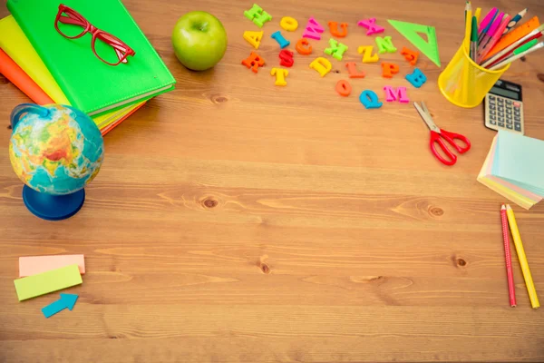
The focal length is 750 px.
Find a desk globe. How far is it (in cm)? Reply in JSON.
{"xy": [54, 157], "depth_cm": 95.8}
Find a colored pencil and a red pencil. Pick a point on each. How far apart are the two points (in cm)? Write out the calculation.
Colored pencil: pixel (522, 258), depth ~ 119.2 cm
Red pencil: pixel (508, 258), depth ~ 119.0 cm
Gap across the image ~ 2.4 cm
Depth gap = 119.2 - 119.0 = 0.2 cm
Distance = sqrt(gap across the image**2 + depth gap**2) = sqrt(2.4**2 + 0.2**2) = 2.4 cm
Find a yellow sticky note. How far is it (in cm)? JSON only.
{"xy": [47, 282], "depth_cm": 103.3}
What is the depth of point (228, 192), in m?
1.151
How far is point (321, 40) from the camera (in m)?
1.338
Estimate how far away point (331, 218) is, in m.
1.165
